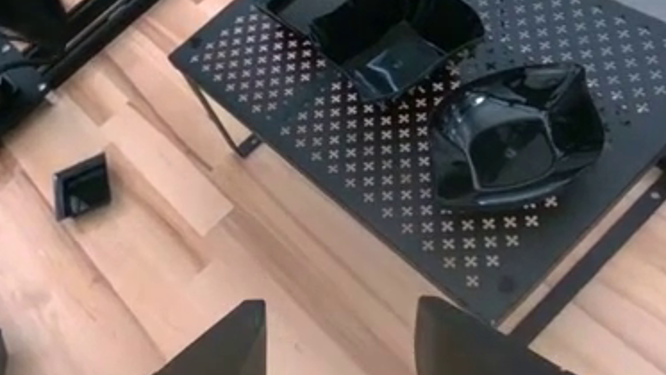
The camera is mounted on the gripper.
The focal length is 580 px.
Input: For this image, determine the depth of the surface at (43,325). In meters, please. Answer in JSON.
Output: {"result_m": 0.52}
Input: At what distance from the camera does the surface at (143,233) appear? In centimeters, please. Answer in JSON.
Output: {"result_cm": 55}
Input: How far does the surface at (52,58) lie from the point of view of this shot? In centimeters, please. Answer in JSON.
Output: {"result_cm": 69}
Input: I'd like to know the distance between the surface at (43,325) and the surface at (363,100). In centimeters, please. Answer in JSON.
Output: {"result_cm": 38}
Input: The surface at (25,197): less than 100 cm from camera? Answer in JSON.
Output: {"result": true}
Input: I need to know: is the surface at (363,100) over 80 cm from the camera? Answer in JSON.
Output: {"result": false}
